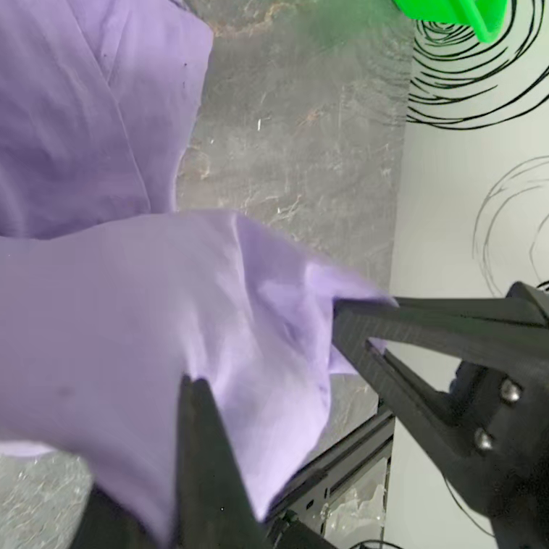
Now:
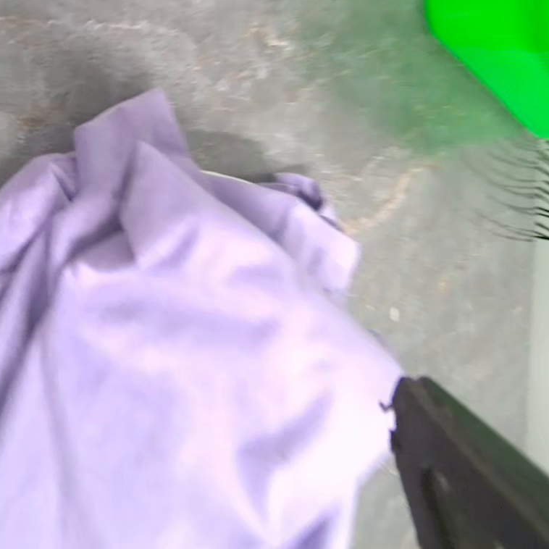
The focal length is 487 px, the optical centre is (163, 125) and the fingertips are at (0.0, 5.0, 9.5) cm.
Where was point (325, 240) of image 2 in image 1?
[176, 19]
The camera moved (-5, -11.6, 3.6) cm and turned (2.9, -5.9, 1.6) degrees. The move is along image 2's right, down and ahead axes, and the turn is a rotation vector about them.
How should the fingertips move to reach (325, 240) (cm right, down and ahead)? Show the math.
Same point in image 1: (176, 19)
Lens distortion: small
With the camera's turn undone = (176, 19) rotated by (-2.9, 5.9, -1.6) degrees = (224, 43)
Parallax in y = 43 - 240 = -197 px
Pixels from centre = 43 - 125 = -82 px
Depth = (focal length * move down - pixels from centre * move ahead) / parallax = (487 * (-11.6) - (-82) * 3.6) / (-197) = (-5649.2 - (-295.2)) / (-197) = -5354 / (-197) = 27.2 cm
Right of the camera ~ 9.0 cm
Down from the camera ~ 6.0 cm
From the fingertips = (right, down, depth) - fingertips = (9.0, 6.0, 27.2) - (0.0, 5.0, 9.5) = (9.0, 1.0, 17.7) cm
Between the fingers? no
